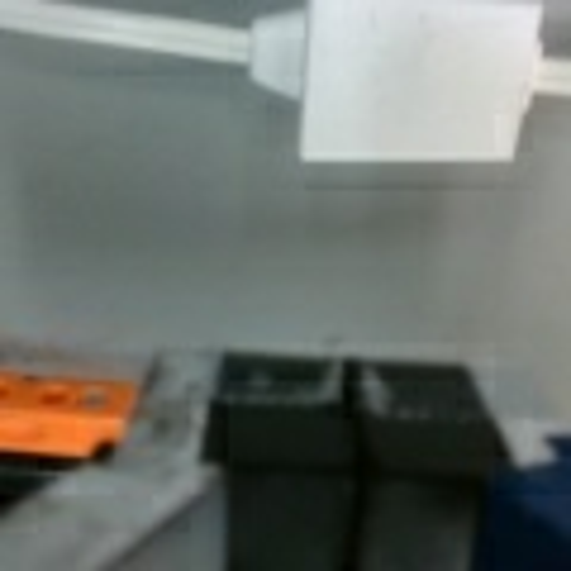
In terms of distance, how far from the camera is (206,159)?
0.555 ft

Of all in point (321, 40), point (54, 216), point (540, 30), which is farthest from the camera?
point (54, 216)

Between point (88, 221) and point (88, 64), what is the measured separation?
0.037m

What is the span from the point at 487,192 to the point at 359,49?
0.179 feet

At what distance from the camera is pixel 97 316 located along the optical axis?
0.191 m

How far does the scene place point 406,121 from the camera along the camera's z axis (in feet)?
0.460

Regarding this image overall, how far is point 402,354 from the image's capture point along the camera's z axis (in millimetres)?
194

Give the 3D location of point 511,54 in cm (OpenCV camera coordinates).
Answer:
(3.8, -4.7, 13.5)

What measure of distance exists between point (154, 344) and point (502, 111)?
4.22 inches

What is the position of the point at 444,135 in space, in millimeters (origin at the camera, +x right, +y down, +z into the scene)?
(27, -34, 142)

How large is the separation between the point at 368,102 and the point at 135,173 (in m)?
0.062

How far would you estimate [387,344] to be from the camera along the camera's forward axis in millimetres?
193

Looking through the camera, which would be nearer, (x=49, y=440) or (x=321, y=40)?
(x=321, y=40)

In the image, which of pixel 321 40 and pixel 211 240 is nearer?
pixel 321 40

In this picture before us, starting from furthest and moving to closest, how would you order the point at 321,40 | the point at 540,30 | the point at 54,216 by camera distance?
the point at 54,216, the point at 540,30, the point at 321,40

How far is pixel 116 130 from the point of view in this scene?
0.167 m

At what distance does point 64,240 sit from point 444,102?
99mm

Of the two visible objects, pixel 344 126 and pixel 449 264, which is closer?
pixel 344 126

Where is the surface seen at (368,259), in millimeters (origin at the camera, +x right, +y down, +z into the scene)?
(15, -12, 181)

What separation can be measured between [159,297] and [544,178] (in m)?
0.100

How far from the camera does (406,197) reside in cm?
17.3

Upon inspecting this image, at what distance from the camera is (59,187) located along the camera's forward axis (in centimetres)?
17.4

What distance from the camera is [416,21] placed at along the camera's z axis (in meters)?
0.131
